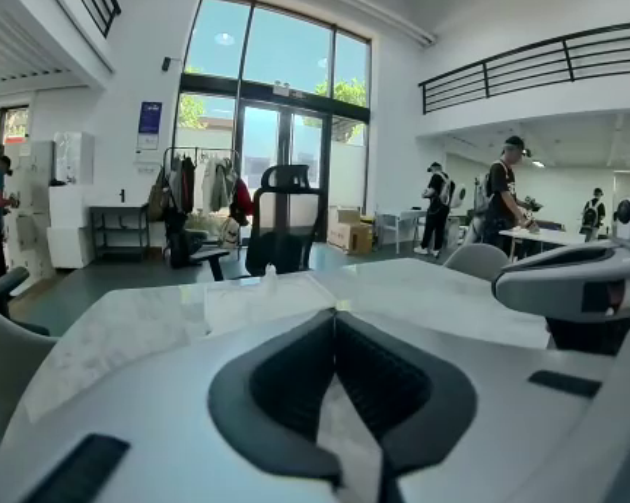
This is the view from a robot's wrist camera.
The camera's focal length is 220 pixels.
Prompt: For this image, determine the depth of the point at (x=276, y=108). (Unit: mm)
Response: Its depth is about 3138 millimeters.

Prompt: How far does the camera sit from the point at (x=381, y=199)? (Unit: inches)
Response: The camera is 155.2 inches from the point at (x=381, y=199).

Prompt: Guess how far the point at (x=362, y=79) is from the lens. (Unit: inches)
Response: Somewhere near 136.6 inches.

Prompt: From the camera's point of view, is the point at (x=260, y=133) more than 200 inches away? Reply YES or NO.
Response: NO.

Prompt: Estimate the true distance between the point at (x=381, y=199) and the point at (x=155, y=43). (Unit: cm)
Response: Around 454.2 centimeters, point to point.

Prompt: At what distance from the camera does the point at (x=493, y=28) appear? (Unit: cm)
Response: It's roughly 189.3 centimeters from the lens.

